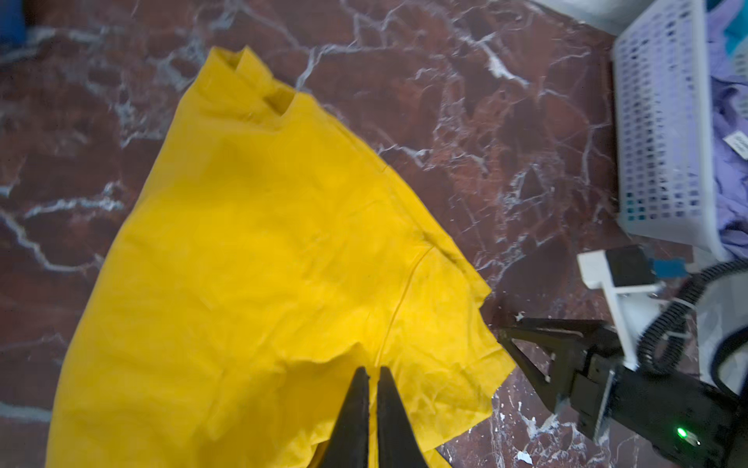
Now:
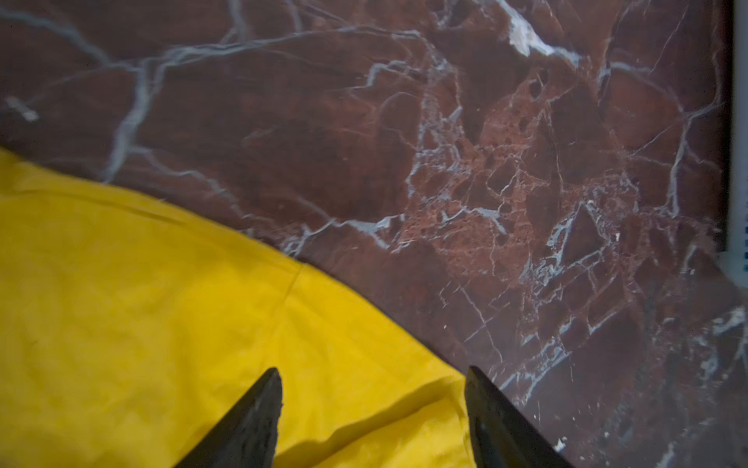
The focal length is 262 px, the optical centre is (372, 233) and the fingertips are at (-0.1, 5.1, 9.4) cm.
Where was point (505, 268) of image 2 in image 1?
[486, 193]
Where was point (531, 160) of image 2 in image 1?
[501, 134]
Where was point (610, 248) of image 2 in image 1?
[548, 195]
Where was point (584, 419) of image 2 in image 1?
[535, 302]
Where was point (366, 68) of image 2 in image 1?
[416, 69]
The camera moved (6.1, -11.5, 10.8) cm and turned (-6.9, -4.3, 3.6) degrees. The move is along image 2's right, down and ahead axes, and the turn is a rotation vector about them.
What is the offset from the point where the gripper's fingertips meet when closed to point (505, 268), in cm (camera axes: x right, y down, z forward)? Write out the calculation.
In image 1: (486, 193)
Lens distortion: small
Corrected for the turn = (486, 193) rotated by (6.9, 4.3, -3.6) degrees = (510, 150)
Parallax in y = 150 - 268 = -118 px
Pixels from centre = 150 - 233 = -83 px
Depth = (focal length * move down - pixels from centre * move ahead) / parallax = (262 * (-11.5) - (-83) * 10.8) / (-118) = (-3013 - (-896.4)) / (-118) = -2116.6 / (-118) = 17.9 cm
Right of the camera = (x - centre x) * depth / focal length = (505 - 372) * 17.9 / 262 = 9.1 cm
Down from the camera = (y - centre y) * depth / focal length = (268 - 233) * 17.9 / 262 = 2.4 cm
Offset = (right, down, depth) - fingertips = (9.1, 2.4, 17.9) - (-0.1, 5.1, 9.4) = (9.2, -2.7, 8.5) cm
Would closing now pinch that exact spot? no
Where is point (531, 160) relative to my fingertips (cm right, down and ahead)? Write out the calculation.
In image 1: (501, 134)
Lens distortion: small, but non-square pixels can throw off triangulation
Estimated depth ≈ 18.9 cm
Right of the camera ≈ 11.5 cm
Down from the camera ≈ -4.9 cm
Offset = (right, down, depth) - fingertips = (11.5, -4.9, 18.9) - (-0.1, 5.1, 9.4) = (11.6, -10.0, 9.5) cm
Would closing now pinch that exact spot? no
